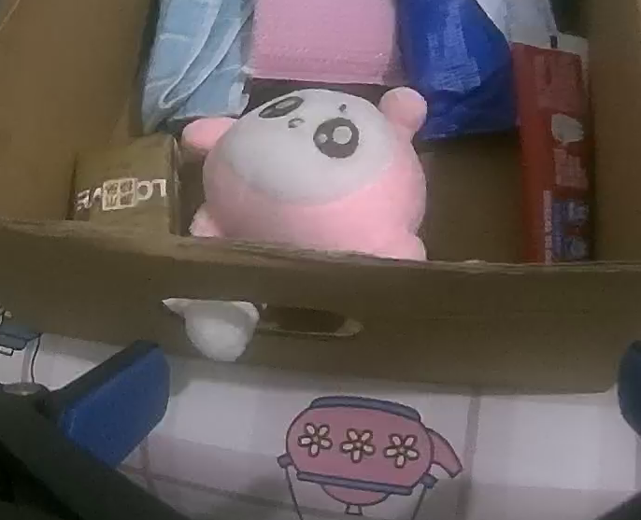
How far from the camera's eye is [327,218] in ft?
0.86

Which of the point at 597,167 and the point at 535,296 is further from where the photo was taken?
the point at 597,167

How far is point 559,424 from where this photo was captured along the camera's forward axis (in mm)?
280

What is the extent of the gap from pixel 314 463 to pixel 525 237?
13.4 centimetres

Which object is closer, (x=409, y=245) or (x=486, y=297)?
(x=486, y=297)

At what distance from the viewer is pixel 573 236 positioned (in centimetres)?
28.6

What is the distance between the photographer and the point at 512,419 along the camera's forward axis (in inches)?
11.17

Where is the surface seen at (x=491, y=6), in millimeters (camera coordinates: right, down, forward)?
(86, -129, 337)

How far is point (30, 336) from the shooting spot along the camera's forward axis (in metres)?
0.34

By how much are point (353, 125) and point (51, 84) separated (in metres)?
0.16

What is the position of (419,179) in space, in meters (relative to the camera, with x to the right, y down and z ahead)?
(0.041, -0.033, 0.288)

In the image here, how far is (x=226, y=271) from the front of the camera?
0.742 feet

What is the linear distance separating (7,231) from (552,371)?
21.0cm

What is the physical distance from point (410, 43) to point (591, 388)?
19.4cm

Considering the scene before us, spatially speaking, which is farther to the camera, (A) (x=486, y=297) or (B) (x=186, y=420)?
(B) (x=186, y=420)

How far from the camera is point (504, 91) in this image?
328 mm

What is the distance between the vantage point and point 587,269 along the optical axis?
0.20 m
